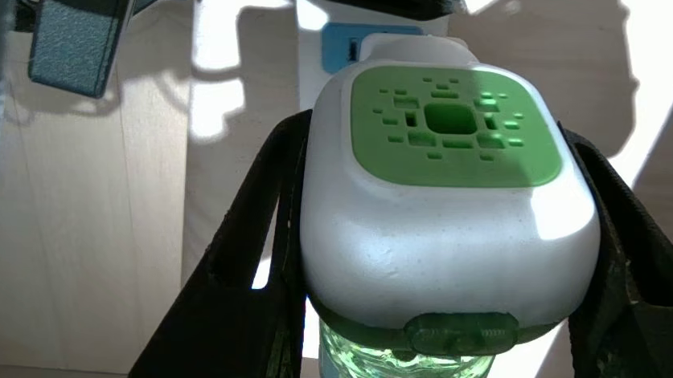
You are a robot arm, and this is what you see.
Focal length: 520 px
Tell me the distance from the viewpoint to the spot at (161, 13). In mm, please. 980 mm
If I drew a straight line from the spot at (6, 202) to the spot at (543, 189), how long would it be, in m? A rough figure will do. 1.35 m
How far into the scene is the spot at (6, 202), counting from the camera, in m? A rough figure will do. 1.21 m
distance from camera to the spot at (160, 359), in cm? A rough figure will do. 7 cm
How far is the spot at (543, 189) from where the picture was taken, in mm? 81 mm
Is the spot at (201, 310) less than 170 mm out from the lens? yes
